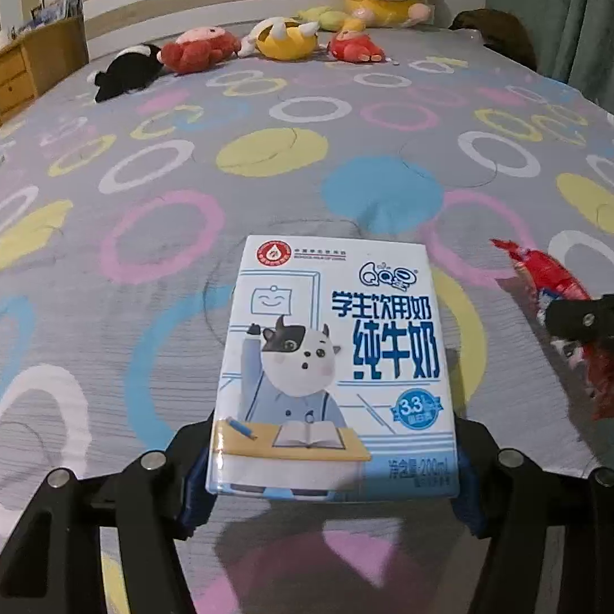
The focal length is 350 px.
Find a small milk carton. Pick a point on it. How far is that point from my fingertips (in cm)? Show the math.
Where the fingertips would meet: at (330, 394), depth ~ 13.1 cm
Small milk carton: at (333, 399), depth ~ 8.7 cm
Forward = object depth - fingertip depth = 8.7 - 13.1 = -4.4 cm
Right of the fingertips ~ 0.1 cm
Down from the fingertips ~ -1.0 cm
Total distance = sqrt(forward**2 + right**2 + down**2) = sqrt((-4.4)**2 + 0.1**2 + (-1.0)**2) = 4.5 cm
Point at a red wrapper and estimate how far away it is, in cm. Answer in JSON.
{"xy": [549, 282], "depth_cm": 15.4}
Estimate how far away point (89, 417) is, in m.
0.141
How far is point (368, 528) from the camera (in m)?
0.119
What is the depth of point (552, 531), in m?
0.109
